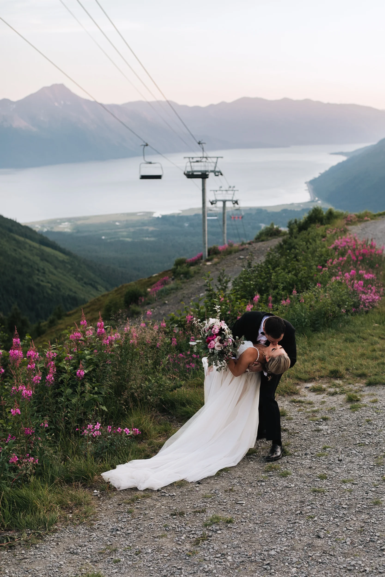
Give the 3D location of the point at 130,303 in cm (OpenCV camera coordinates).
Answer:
(-494, 123, 3575)

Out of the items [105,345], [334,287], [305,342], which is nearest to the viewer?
[105,345]

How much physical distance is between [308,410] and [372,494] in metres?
2.45

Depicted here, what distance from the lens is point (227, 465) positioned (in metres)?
5.35

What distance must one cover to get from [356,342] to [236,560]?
7.14m

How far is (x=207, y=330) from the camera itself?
5.64m

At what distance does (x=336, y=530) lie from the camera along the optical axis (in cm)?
405

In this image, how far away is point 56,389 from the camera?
6352 mm

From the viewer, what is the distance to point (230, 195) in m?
62.0

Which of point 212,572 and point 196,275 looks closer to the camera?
point 212,572

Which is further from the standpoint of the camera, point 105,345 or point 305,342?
point 305,342

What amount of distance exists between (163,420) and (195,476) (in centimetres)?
179

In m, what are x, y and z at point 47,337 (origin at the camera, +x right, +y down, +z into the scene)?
(-19.06, 6.50, 58.81)

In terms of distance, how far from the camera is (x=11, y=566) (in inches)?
155

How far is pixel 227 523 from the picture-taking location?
4.32 metres

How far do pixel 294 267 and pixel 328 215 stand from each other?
15.6 meters

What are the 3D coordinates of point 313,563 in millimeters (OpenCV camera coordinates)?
(991, 2261, 3668)

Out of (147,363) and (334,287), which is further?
(334,287)

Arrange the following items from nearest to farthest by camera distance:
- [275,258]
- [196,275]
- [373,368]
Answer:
1. [373,368]
2. [275,258]
3. [196,275]

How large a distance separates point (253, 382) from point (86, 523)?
2497mm

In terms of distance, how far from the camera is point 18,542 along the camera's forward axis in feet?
14.0

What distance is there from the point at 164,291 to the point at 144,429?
25631 mm

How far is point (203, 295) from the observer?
26.3 metres
